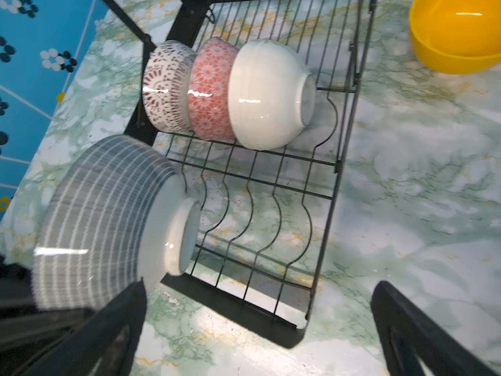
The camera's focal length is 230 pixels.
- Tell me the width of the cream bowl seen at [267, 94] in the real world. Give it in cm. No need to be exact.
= 9
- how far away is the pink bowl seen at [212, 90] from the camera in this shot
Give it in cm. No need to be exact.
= 25
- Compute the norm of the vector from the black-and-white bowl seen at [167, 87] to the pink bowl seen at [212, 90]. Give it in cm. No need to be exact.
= 7
